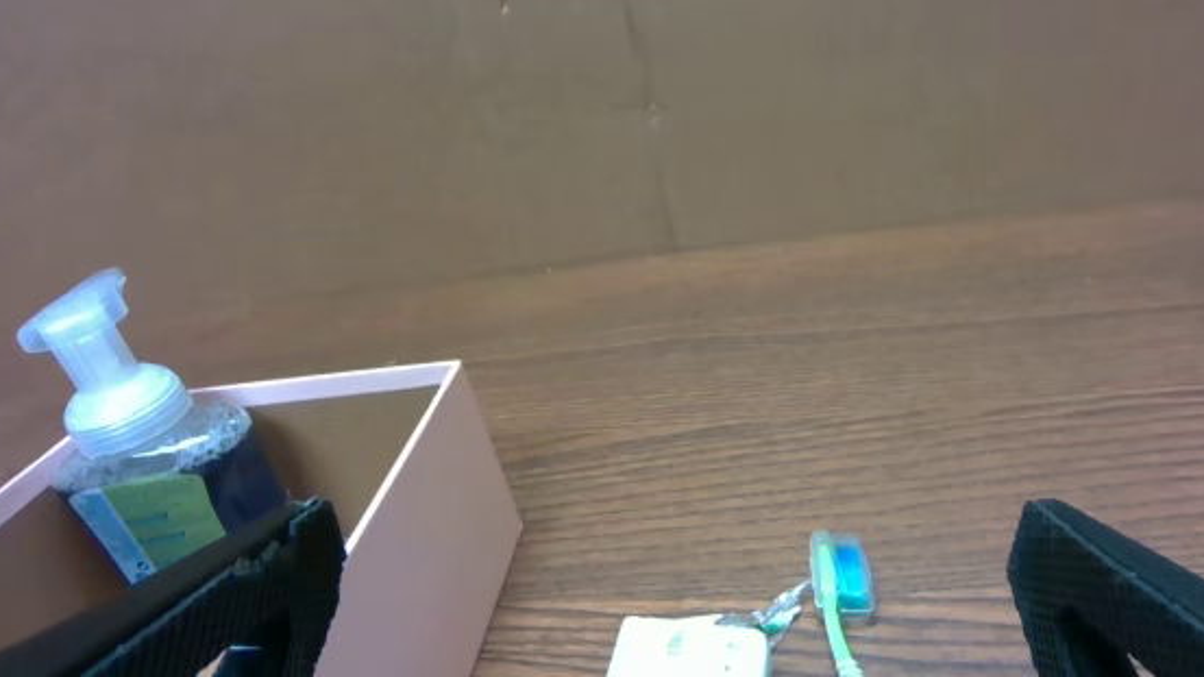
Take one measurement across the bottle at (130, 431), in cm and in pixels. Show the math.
Actual size ~ 6.7 cm
Edges: (57, 493), (183, 389)
Apparent size = sqrt((183 - 57)**2 + (493 - 389)**2) = 163 px
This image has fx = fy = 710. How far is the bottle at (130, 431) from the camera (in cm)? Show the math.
Distance from the camera = focal length * actual size / apparent size = 710 * 6.7 / 163 = 29.2 cm
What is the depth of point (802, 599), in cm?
29.4
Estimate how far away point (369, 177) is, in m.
0.647
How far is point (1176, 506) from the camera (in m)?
0.301
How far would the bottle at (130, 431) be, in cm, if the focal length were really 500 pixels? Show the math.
Distance from the camera = focal length * actual size / apparent size = 500 * 6.7 / 163 = 20.6 cm
